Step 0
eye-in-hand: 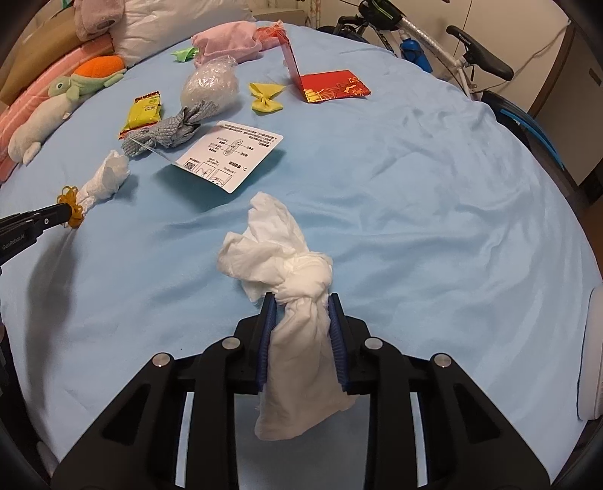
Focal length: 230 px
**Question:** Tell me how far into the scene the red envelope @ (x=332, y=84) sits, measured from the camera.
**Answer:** 256 millimeters

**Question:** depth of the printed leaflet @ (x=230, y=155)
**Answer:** 187 millimeters

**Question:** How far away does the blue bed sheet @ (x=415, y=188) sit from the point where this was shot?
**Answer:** 183 millimeters

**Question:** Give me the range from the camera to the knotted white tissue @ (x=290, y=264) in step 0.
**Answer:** 117 millimeters

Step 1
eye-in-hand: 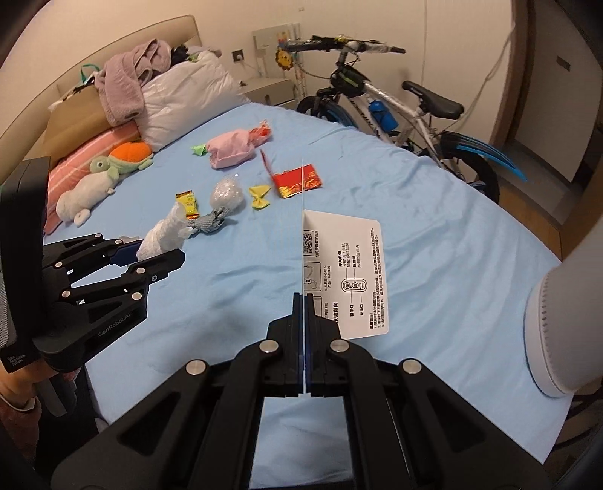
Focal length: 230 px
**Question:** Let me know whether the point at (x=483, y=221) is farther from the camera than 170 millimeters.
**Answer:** yep

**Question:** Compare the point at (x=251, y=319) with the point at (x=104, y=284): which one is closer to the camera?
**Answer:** the point at (x=104, y=284)

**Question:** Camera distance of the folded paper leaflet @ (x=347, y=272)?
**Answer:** 153 millimeters

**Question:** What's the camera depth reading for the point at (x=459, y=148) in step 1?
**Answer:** 660 millimeters

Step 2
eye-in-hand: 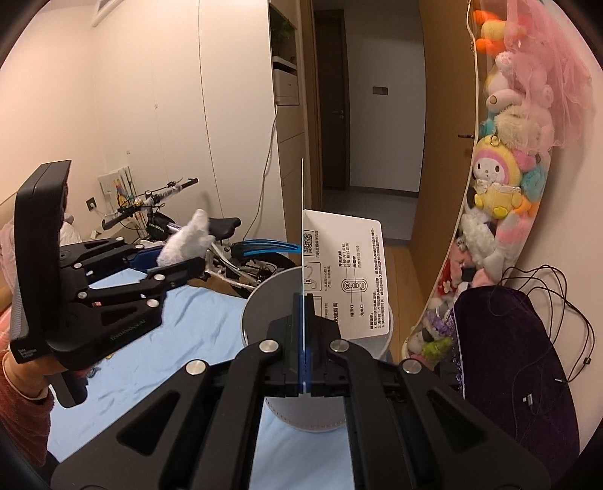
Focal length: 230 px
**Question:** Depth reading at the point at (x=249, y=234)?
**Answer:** 1373 millimeters

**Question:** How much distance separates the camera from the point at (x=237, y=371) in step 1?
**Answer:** 66 millimeters

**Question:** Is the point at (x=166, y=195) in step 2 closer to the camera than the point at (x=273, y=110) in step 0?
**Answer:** nope

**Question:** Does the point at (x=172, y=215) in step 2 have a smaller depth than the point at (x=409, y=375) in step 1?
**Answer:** nope

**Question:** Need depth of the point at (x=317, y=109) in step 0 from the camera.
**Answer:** 233 millimeters

